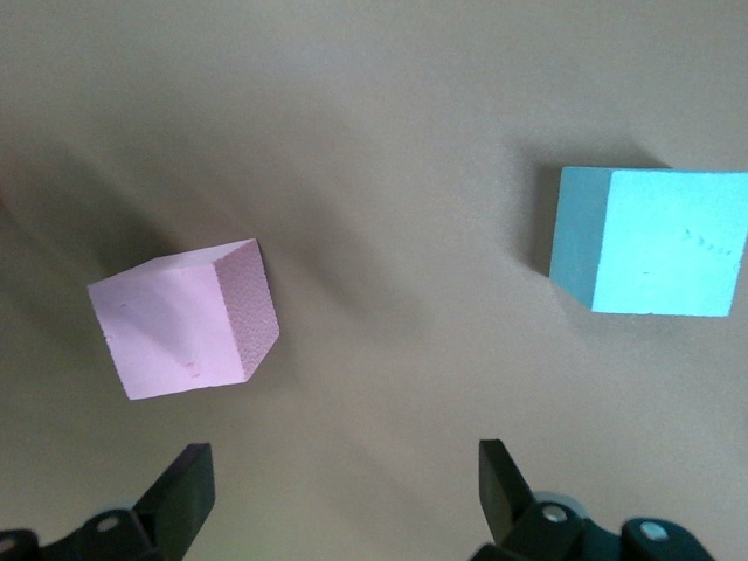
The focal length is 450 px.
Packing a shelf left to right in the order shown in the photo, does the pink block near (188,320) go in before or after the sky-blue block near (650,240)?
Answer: Before.
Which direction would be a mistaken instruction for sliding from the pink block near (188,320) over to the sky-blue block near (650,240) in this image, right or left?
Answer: Left.
